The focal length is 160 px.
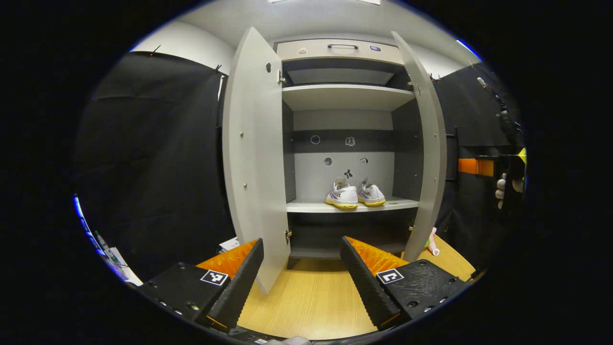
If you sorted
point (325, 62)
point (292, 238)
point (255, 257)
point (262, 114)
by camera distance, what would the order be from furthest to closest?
1. point (292, 238)
2. point (325, 62)
3. point (262, 114)
4. point (255, 257)

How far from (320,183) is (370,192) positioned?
0.319 m

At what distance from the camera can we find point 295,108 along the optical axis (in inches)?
24.78

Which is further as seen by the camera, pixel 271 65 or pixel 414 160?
pixel 414 160

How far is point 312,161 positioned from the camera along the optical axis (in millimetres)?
719

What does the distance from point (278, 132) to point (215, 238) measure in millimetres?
975

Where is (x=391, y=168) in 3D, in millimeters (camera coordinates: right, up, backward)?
(421, 31, -665)

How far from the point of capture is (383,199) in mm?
424

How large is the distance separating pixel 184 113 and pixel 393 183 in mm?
1236

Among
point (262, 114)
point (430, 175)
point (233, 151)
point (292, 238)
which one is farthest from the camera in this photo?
point (292, 238)

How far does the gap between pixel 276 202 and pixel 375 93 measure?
51.7 centimetres

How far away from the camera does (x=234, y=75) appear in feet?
0.603

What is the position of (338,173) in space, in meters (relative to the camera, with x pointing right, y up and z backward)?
(0.157, 0.004, -0.711)

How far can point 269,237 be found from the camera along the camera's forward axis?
0.335 metres

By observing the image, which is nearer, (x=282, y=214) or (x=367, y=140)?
(x=282, y=214)

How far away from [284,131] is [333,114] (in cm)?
28.9

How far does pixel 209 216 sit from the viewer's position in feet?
2.762

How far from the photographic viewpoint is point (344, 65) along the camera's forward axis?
1.418ft

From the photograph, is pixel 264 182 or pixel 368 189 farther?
pixel 368 189

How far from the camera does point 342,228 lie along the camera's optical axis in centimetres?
65.4

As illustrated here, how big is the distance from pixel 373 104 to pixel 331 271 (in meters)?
0.806

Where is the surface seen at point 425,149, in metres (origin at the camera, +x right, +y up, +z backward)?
(0.388, 0.093, -0.380)

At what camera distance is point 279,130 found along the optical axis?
42.0 centimetres
